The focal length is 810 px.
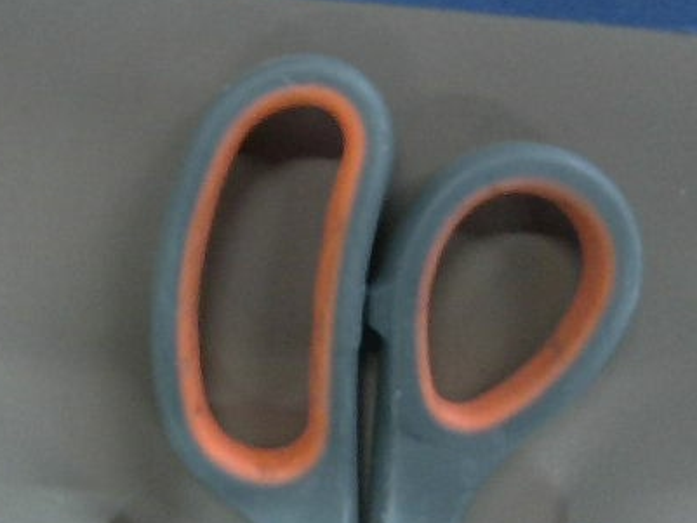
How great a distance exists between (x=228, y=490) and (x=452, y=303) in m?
0.05

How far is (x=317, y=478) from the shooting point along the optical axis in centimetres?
13.6

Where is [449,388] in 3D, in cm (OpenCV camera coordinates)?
(1.8, 2.2, 14.3)

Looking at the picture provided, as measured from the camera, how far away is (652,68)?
0.14 meters

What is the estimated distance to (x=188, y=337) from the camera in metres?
0.13

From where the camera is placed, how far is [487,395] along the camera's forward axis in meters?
0.14

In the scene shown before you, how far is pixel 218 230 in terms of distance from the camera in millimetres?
135

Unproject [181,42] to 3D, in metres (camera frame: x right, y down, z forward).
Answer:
(-0.027, -0.036, 0.130)

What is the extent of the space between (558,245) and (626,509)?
0.05 metres

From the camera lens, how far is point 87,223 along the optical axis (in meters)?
0.13

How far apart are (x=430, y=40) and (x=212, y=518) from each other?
90 millimetres

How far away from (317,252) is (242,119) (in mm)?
26

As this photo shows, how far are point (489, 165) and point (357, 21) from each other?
3.2cm

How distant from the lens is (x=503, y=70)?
0.451ft

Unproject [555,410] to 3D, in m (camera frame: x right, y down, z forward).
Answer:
(0.035, 0.026, 0.142)

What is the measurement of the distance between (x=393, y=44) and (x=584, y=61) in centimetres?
3.2

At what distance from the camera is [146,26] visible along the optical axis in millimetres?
129

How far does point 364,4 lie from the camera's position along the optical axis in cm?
13.3
